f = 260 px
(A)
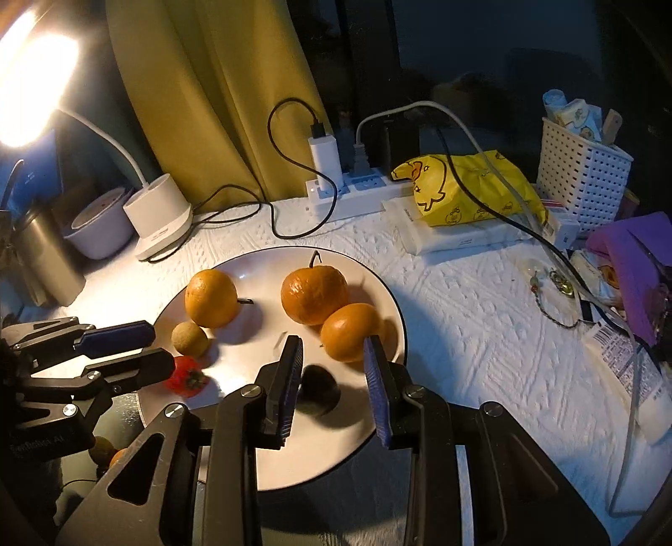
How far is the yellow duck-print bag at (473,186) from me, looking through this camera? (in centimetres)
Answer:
18
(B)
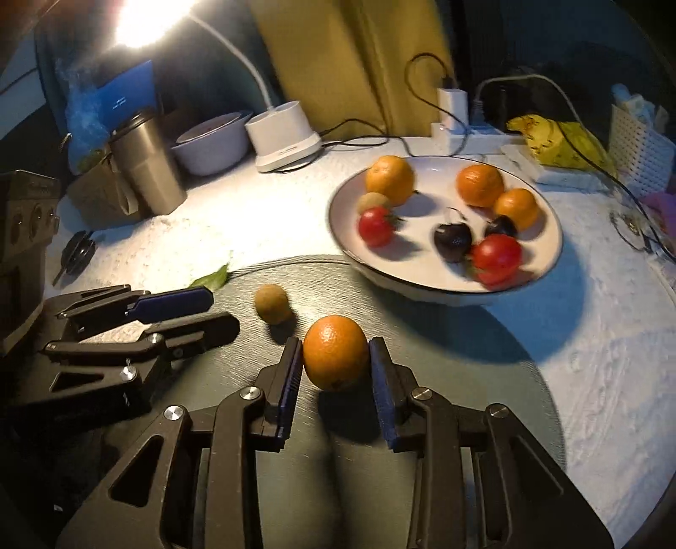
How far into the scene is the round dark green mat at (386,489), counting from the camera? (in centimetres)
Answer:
9
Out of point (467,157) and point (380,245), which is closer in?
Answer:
point (380,245)
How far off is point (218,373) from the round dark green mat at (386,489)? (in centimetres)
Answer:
12
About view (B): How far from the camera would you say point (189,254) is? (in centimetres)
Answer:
24
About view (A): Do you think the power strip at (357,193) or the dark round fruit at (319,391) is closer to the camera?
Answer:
dark round fruit
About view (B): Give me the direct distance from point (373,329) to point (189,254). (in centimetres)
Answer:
21
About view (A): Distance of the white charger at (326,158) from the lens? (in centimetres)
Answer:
26
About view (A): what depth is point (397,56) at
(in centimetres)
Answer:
24
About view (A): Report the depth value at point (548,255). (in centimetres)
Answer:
18
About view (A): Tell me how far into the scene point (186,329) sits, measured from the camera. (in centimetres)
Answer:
16
